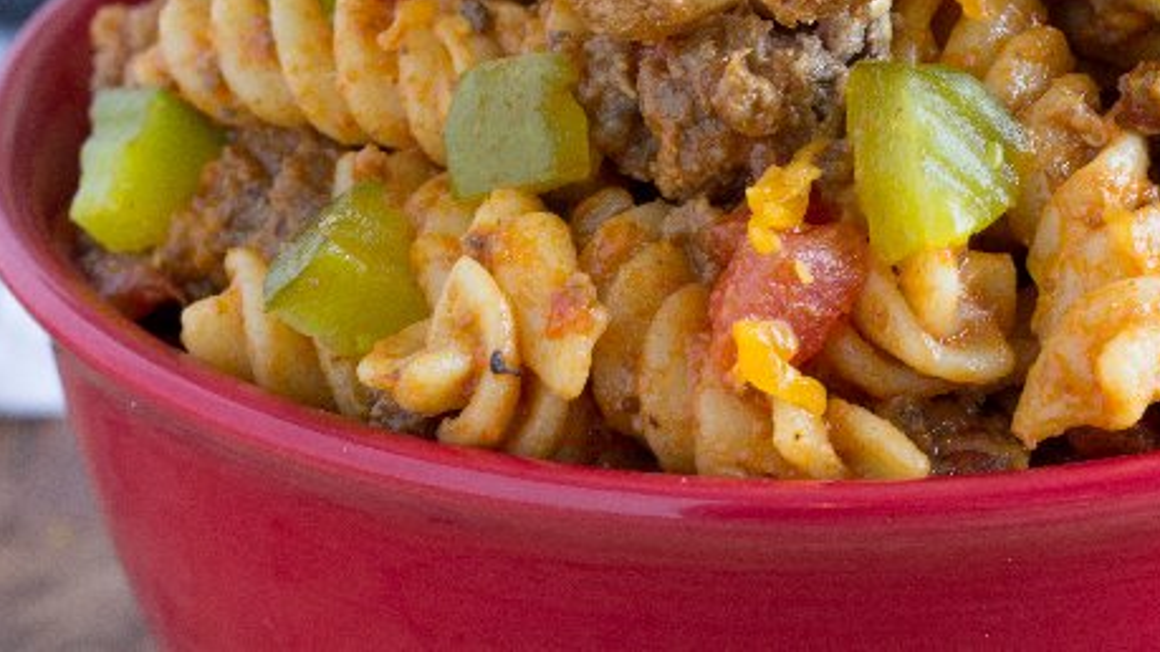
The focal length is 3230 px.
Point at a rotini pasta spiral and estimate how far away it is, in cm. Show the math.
Location: (329, 56)
Endpoints: (157, 51), (521, 46)
Apparent size = √((521 − 157)² + (51 − 46)²) = 364 px
True size ≈ 3.0 cm
Depth = focal length × true size / apparent size = 3230 × 3.0 / 364 = 26.6 cm
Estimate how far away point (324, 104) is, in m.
0.266
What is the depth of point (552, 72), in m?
0.253
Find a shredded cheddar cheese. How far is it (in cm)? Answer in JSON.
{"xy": [779, 200], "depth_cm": 23.8}
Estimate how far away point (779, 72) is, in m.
0.245
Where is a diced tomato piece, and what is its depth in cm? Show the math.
Location: (792, 286)
Endpoints: (713, 327), (865, 248)
Apparent size = √((865 − 713)² + (327 − 248)²) = 171 px
True size ≈ 1.3 cm
Depth = focal length × true size / apparent size = 3230 × 1.3 / 171 = 24.6 cm
